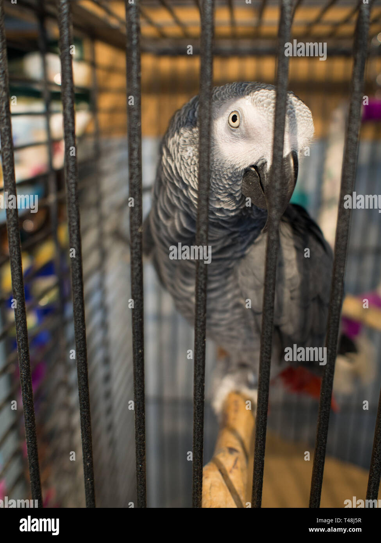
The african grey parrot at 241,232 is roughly 135 mm across.
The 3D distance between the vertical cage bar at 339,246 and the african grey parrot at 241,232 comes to 128 mm.
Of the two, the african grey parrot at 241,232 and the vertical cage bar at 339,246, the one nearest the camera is the vertical cage bar.
